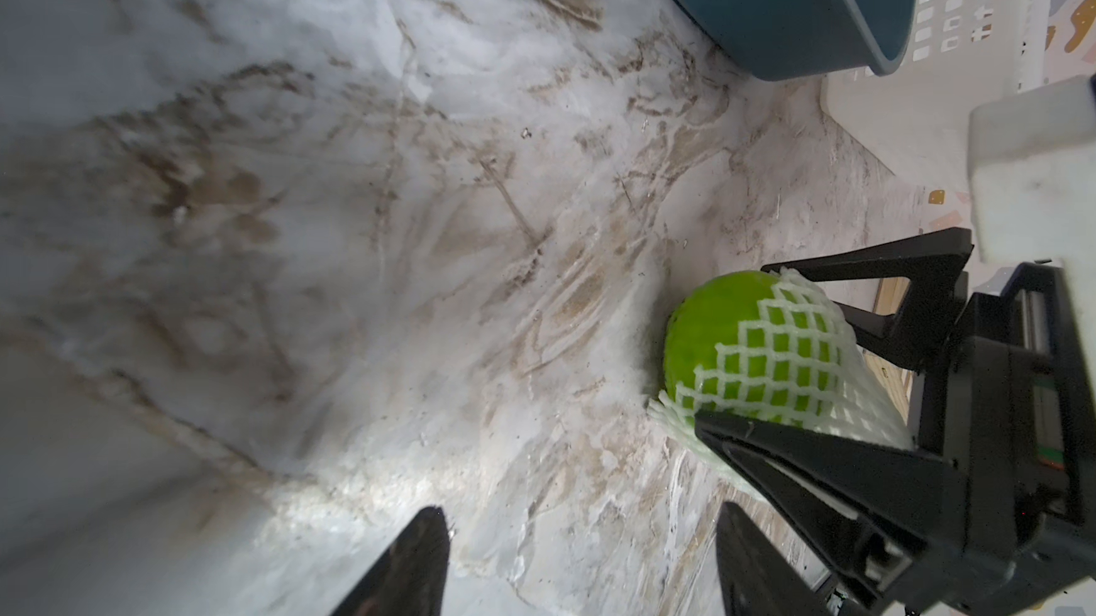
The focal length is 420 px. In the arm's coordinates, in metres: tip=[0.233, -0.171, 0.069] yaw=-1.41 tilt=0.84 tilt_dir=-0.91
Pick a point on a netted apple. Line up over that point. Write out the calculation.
Netted apple: at (739, 346)
Where the gripper would land: (459, 442)
Gap right in the picture ≈ 0.094 m
Gap up in the picture ≈ 0.021 m
Picture right, in the arm's axes = (cos(yaw), sin(yaw)) = (cos(-1.41), sin(-1.41)) = (0.160, -0.987)
Picture up, in the arm's axes = (-sin(yaw), cos(yaw)) = (0.987, 0.160)
Move = gap right * picture right + gap up * picture up = 0.094 * (0.160, -0.987) + 0.021 * (0.987, 0.160) = (0.036, -0.089) m
New position = tip + move = (0.233, -0.171) + (0.036, -0.089) = (0.269, -0.260) m
Distance to move = sqrt(0.036^2 + (-0.089)^2) = 0.096 m
Already lined up (within 0.02 m)? 0.096 >= 0.02, so no
